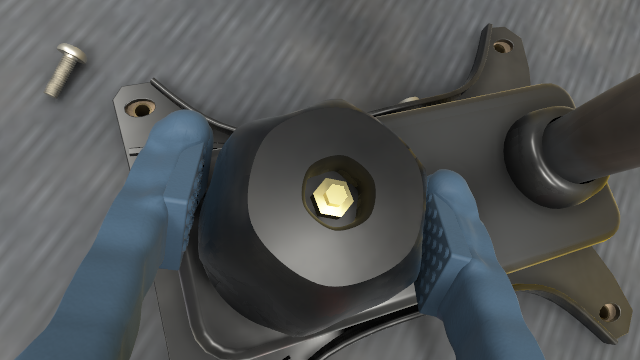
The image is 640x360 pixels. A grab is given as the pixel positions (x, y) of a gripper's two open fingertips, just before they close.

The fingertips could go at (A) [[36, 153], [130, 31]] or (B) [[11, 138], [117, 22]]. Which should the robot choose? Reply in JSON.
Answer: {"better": "B", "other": "slips"}

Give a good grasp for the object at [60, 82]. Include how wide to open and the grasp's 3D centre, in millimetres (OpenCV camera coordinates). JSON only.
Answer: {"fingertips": [[30, 51], [97, 94]], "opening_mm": 35, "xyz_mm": [-115, -48, 192]}

